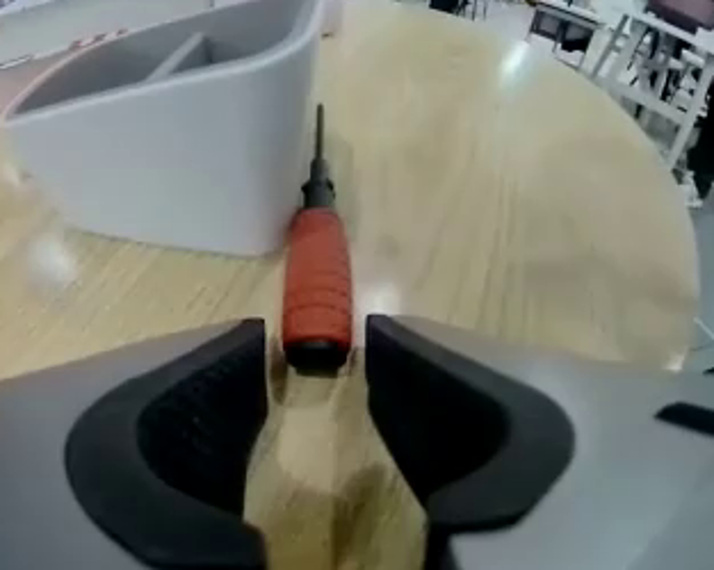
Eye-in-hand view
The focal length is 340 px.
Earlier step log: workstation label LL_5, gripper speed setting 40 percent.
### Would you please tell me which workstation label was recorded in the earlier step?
It was LL_5.

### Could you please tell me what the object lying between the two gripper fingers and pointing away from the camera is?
It is a screwdriver with a red handle.

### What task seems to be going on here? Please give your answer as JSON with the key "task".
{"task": "picking up the screwdriver from the table"}

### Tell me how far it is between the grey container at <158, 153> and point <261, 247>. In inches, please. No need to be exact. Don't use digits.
two inches

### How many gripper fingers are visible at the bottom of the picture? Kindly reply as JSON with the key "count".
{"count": 2}

